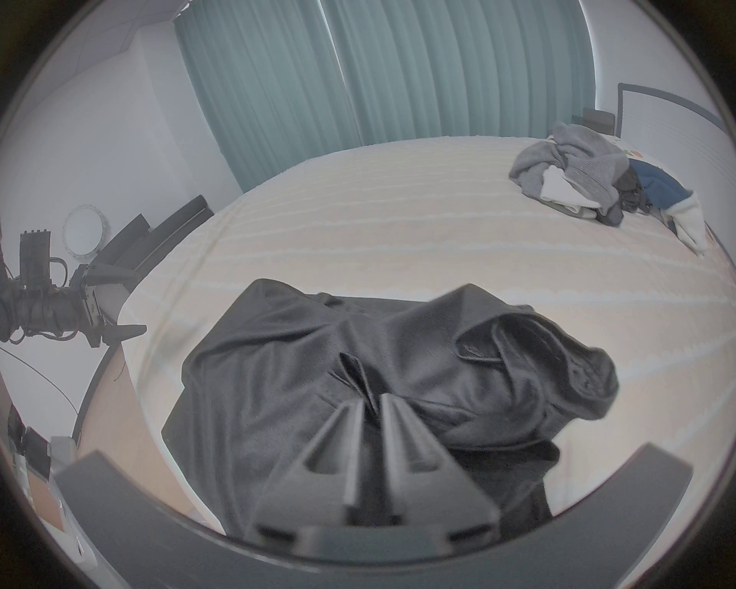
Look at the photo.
distance point (524, 272) and point (420, 189)
In cm, please. Leave out the unit.

26.6

In this picture, how far from the camera is point (289, 246)? In cm, please. Leave out the unit.

30.9

From the camera, how far is point (420, 189)? In cm, please. Leave out the unit.

35.2

